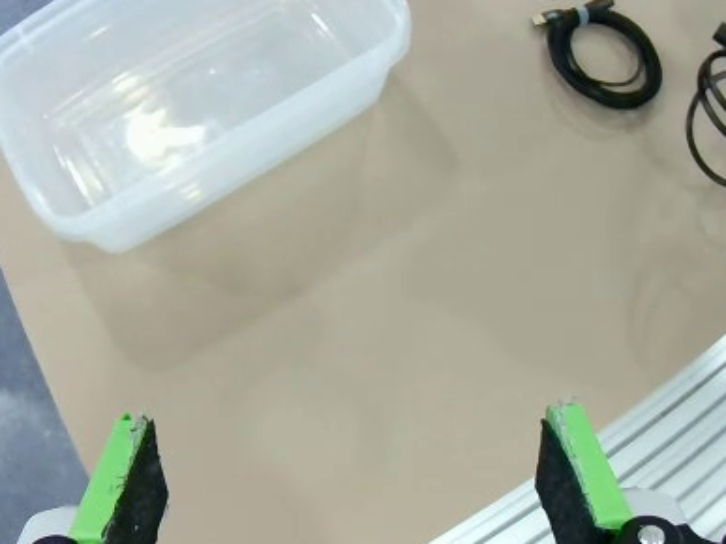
<question>Camera-to-spot at pixel x=665, y=278 range? Use mm. Tell me briefly.</question>
<answer>Somewhere near 573 millimetres.</answer>
<question>If I'm looking through this camera, how far away is the spot at pixel x=499, y=304? Use mm. Tell me briefly.</question>
<answer>Maybe 562 millimetres.</answer>
<question>Which is farther away in this picture, the spot at pixel x=15, y=501 or the spot at pixel x=691, y=276? Answer in a sentence.</question>
<answer>The spot at pixel x=15, y=501 is deeper.</answer>
<question>What distance is there between the spot at pixel x=499, y=304 and the spot at pixel x=366, y=304? Use mm. Tell me briefly.</question>
<answer>roughly 111 millimetres</answer>
<question>How far off is the spot at pixel x=513, y=439 from whoever took this picture? Use mm. Tell me briefly.</question>
<answer>Maybe 529 millimetres.</answer>
<question>What's the z-distance of the spot at pixel x=366, y=304 from the camera? Use mm. Answer in a sentence.</question>
<answer>The spot at pixel x=366, y=304 sits about 559 millimetres away.</answer>
<question>If I'm looking through this camera, how far away is the spot at pixel x=424, y=411? Use mm. Tell me briefly.</question>
<answer>Roughly 534 millimetres from the viewpoint.</answer>
